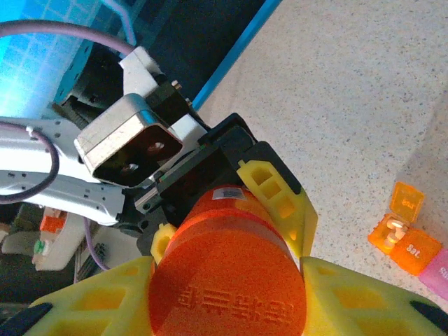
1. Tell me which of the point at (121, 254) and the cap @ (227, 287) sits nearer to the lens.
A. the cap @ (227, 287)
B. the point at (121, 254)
A. the cap @ (227, 287)
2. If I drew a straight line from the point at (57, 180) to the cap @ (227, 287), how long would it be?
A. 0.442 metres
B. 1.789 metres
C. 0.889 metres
A. 0.442 metres
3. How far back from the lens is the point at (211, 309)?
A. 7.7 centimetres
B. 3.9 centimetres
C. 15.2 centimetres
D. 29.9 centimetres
A. 7.7 centimetres
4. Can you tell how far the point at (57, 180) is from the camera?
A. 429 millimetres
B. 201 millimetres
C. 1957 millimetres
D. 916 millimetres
A. 429 millimetres
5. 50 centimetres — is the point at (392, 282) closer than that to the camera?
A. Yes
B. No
A. Yes
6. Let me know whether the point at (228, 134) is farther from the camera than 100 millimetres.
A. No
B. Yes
B. Yes
